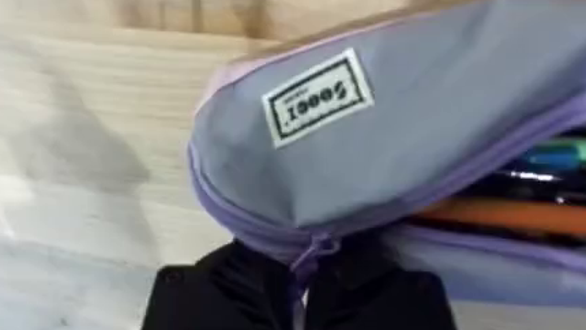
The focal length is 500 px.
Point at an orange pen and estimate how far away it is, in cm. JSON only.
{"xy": [533, 218], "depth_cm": 18.4}
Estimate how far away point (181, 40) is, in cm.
22.7
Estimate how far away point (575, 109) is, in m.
0.16
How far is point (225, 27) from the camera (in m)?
0.22
